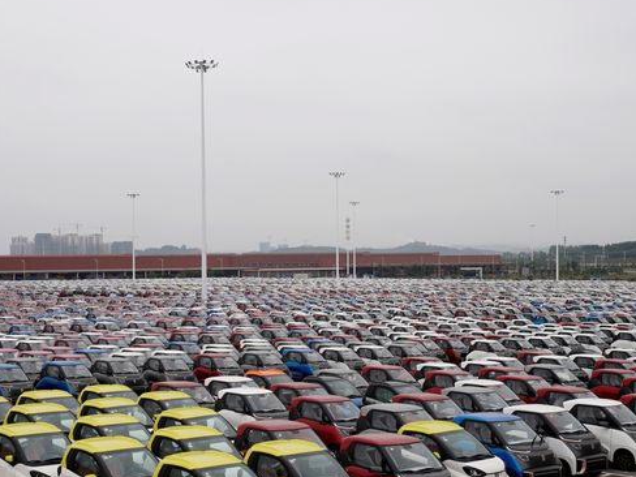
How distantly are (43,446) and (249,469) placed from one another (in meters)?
4.38

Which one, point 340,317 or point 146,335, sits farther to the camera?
point 340,317

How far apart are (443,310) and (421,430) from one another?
126 feet

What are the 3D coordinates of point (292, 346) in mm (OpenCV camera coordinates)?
(-911, 3845, 33360)

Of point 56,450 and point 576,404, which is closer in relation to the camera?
point 56,450

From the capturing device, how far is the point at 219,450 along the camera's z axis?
15.6m

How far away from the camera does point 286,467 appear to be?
14225 mm

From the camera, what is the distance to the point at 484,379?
79.4ft

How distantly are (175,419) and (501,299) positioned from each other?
5294 centimetres

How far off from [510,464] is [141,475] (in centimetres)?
684

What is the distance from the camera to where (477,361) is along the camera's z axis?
28.6 metres

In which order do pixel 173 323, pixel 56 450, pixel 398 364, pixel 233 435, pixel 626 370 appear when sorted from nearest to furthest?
pixel 56 450 < pixel 233 435 < pixel 626 370 < pixel 398 364 < pixel 173 323

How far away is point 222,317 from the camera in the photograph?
48.2m

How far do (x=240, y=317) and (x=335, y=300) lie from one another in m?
20.3

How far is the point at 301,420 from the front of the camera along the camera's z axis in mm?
19850

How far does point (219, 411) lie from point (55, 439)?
5901 mm

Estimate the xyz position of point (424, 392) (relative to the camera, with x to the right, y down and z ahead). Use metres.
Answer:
(2.60, 3.79, 22.97)

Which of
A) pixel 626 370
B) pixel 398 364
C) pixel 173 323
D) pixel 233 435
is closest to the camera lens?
pixel 233 435

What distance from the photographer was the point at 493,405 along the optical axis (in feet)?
69.7

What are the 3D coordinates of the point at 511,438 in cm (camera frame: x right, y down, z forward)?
(366, 379, 1775)

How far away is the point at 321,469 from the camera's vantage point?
14328 millimetres

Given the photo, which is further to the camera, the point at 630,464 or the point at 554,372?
the point at 554,372

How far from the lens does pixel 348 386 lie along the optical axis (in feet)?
80.9
